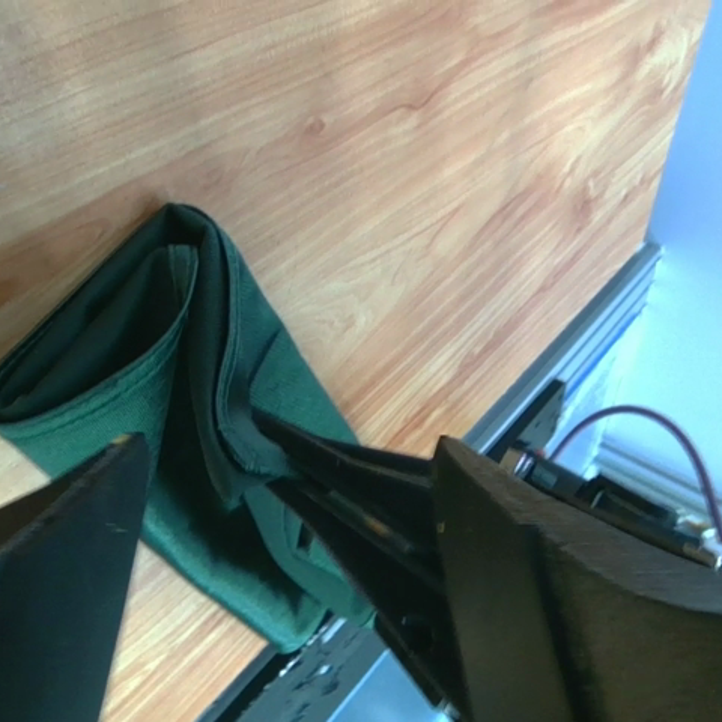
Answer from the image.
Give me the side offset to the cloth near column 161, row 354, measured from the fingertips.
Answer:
For the cloth: 3.5 centimetres left.
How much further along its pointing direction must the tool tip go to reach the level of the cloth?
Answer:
I'd say 3.4 centimetres.
